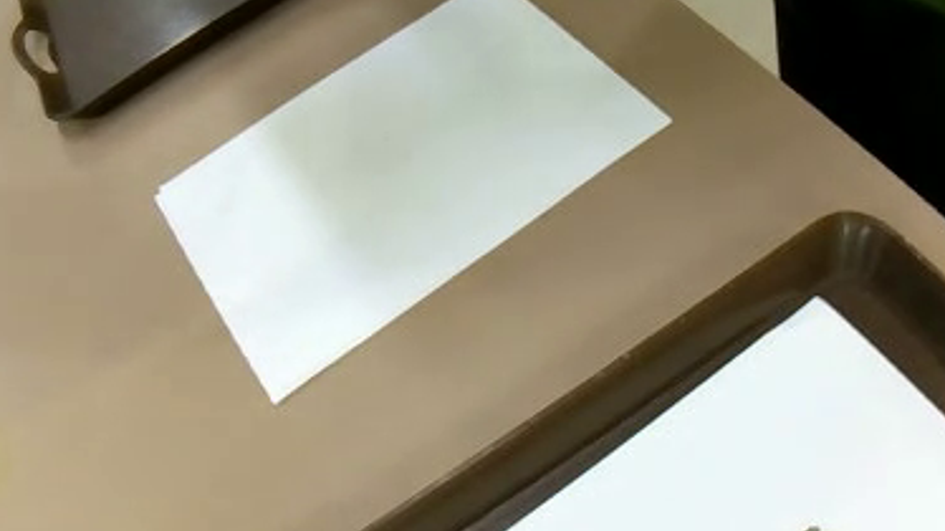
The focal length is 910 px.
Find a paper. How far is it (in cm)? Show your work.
Location: (418, 155)
Edge pixels: (213, 298), (576, 41)
Span in the image = sqrt((576 - 213)^2 + (298 - 41)^2) = 445 px
Real span: about 29.7 cm
Distance from the camera = focal length * real span / span in the image = 910 * 29.7 / 445 = 60.7 cm
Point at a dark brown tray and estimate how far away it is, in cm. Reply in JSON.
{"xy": [850, 261], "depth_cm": 46.8}
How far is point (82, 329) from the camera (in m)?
0.565
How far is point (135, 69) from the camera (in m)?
0.661
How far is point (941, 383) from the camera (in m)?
0.430
